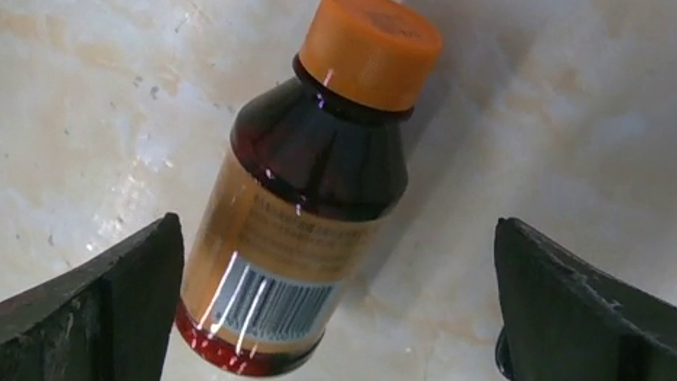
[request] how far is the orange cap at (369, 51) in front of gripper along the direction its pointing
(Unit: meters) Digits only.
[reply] 0.018
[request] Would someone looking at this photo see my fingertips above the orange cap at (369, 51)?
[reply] no
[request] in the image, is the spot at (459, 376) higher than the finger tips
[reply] no
